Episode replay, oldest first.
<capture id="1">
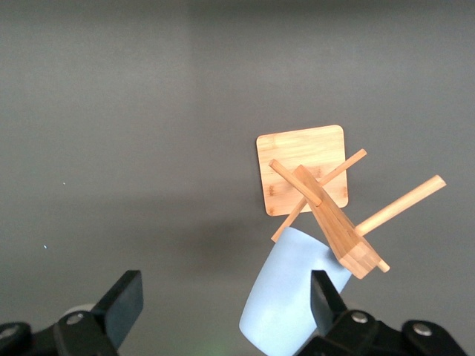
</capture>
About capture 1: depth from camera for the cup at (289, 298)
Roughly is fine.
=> about 247 mm
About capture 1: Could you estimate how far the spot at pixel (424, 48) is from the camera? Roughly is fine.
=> about 502 mm
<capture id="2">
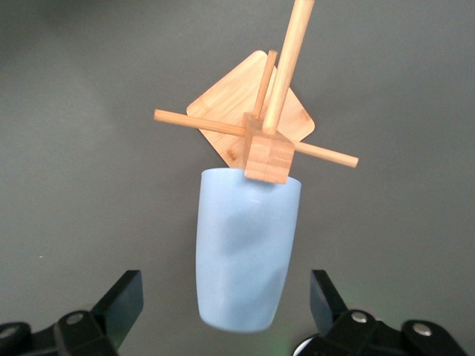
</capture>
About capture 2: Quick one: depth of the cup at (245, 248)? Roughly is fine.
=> about 188 mm
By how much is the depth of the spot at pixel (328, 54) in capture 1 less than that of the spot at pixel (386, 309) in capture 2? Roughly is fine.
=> 87 mm
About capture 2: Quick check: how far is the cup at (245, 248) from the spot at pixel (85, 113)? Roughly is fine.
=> about 434 mm
